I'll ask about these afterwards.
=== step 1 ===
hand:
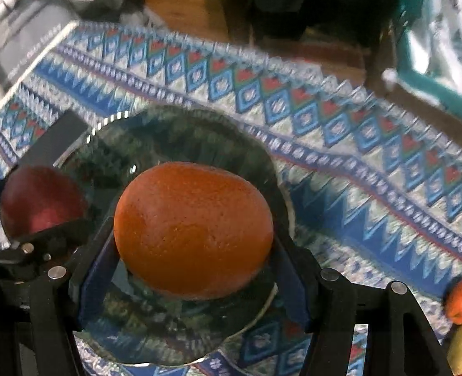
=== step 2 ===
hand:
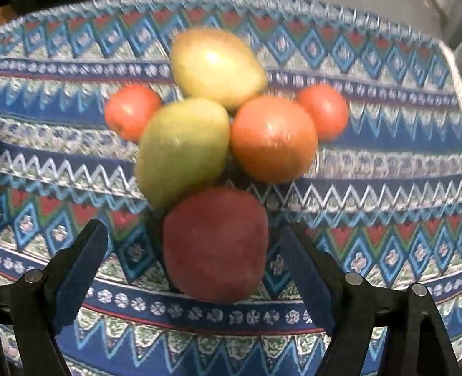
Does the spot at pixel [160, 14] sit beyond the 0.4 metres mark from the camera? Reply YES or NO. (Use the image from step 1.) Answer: YES
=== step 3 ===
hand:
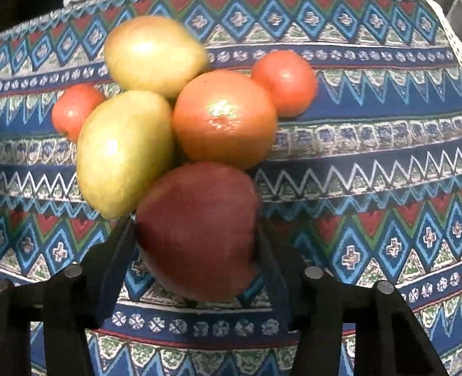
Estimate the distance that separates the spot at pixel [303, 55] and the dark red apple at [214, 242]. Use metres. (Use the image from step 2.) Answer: 0.206
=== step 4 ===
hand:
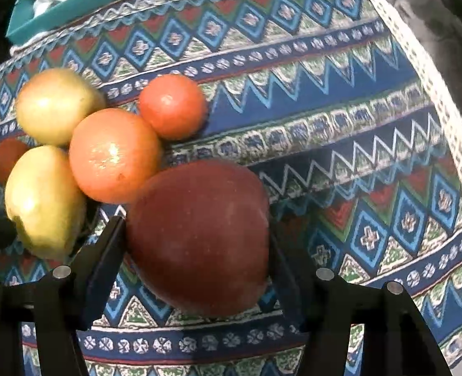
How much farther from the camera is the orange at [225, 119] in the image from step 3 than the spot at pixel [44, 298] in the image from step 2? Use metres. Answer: 0.074
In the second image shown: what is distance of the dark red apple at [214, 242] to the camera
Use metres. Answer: 0.128
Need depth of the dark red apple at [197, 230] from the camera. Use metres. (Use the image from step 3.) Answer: 0.108
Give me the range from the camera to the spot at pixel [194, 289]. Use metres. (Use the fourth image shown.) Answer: 0.098
